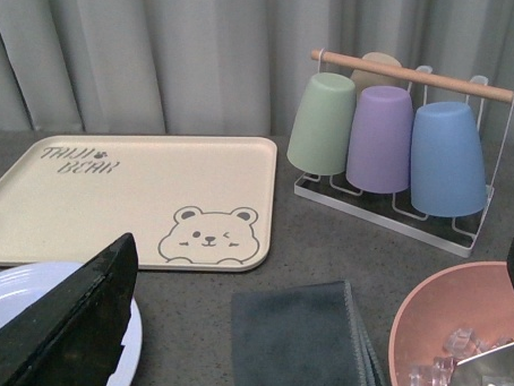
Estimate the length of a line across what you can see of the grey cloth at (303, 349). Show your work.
True span ≈ 12.3 cm
Opposite edges: (231, 357), (370, 343)
Apparent span = √((370 - 231)² + (357 - 343)²) = 140 px
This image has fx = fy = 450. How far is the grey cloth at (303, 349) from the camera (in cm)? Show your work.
Depth = focal length · true span / apparent span = 450 · 12.3 / 140 = 39.5 cm
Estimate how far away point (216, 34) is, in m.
0.646
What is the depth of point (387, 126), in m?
0.481
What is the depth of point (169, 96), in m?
0.733
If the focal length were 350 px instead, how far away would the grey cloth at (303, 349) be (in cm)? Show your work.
Depth = focal length · true span / apparent span = 350 · 12.3 / 140 = 30.8 cm
